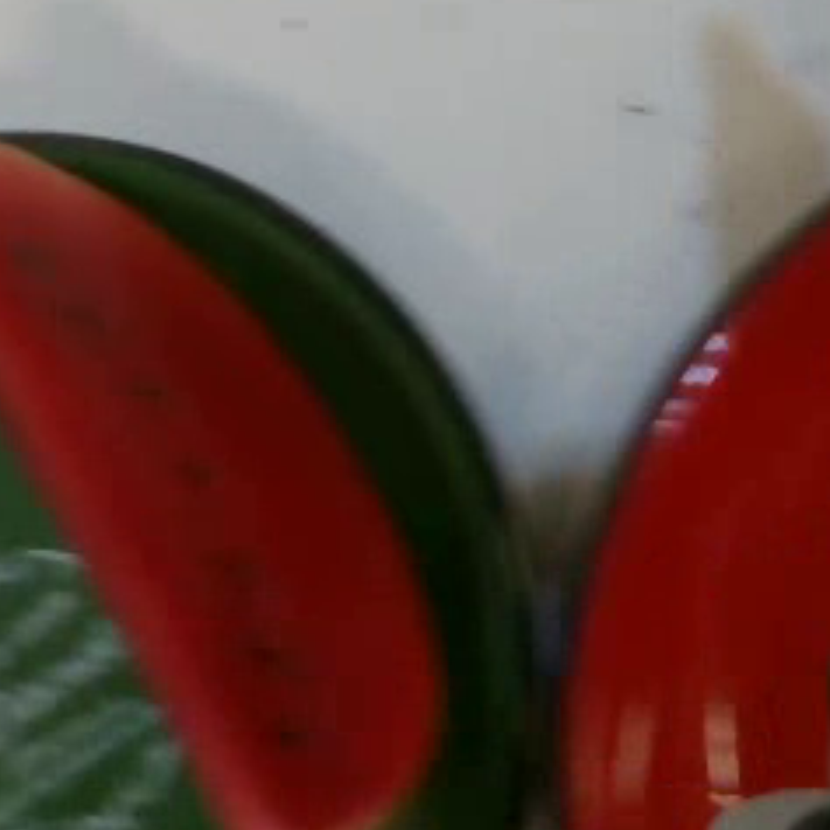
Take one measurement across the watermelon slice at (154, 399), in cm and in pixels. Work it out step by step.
Real span ≈ 13.8 cm
Endpoints: (23, 160), (384, 817)
Span in the image = √((384 − 23)² + (817 − 160)²) = 750 px
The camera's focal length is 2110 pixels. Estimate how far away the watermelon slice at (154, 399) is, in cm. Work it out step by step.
Depth = focal length × real span / span in the image = 2110 × 13.8 / 750 = 38.8 cm
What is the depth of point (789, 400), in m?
0.394
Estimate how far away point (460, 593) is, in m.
0.401
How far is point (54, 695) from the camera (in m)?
0.427
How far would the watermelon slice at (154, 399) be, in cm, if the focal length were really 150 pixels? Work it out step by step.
Depth = focal length × real span / span in the image = 150 × 13.8 / 750 = 2.8 cm
